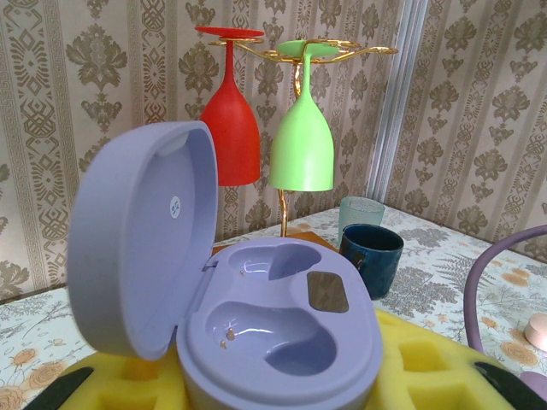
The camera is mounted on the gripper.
Prompt: please estimate depth for the pale teal tumbler seen at x=360, y=213
Response: 21.9 in

Prompt: Estimate the distance between the camera and the purple charging case seen at x=282, y=342.
Response: 2.6 in

Prompt: Quick one: depth of pixel x=364, y=315?
Response: 2.6 in

Prompt: I want the one farther from the camera, the dark blue mug seen at x=372, y=257 or pixel x=508, y=146.
Response: pixel x=508, y=146

Prompt: Checking: how far is pixel x=425, y=97 from my camera right now?
Response: 32.6 in

Prompt: Depth comparison between pixel x=502, y=348 and the lid seen at x=141, y=248: which is farther?
Response: pixel x=502, y=348

